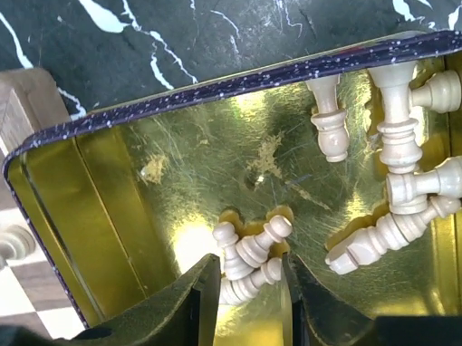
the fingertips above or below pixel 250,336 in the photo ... above
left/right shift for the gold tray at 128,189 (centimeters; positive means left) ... 6
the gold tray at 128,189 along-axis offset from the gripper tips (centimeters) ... 6
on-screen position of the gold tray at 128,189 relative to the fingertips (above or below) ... above
